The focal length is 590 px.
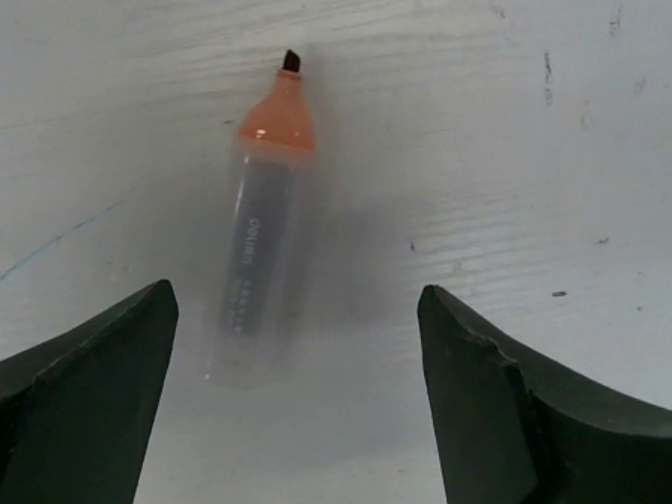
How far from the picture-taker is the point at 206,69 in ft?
0.560

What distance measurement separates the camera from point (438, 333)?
131mm

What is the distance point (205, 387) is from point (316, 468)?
0.049 m

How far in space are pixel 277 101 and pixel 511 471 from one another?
118 millimetres

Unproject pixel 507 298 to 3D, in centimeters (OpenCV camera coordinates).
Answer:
(5.6, 1.5, 19.4)

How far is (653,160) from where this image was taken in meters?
0.185

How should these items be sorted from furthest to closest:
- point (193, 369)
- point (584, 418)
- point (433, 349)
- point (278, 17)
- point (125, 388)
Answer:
point (193, 369)
point (278, 17)
point (433, 349)
point (125, 388)
point (584, 418)

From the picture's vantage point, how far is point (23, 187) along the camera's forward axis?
17.7 cm

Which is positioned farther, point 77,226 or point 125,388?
point 77,226

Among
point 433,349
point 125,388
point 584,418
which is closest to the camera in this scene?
point 584,418

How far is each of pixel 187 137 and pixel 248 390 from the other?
86mm

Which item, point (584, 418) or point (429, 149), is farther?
point (429, 149)

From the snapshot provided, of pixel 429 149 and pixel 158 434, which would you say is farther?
pixel 158 434

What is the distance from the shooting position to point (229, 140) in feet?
0.579

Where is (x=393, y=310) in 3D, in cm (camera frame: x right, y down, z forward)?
(1.9, 1.9, 19.4)

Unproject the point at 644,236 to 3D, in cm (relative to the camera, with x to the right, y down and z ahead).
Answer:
(9.9, -0.5, 19.1)

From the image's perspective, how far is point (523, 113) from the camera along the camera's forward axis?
0.586 ft

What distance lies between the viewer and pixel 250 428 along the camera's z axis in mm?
203

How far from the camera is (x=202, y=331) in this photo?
19.2 centimetres

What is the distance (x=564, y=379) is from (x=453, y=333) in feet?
0.093

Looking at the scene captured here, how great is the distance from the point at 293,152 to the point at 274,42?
0.033m

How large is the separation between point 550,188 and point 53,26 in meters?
0.157

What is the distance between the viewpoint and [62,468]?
86 mm
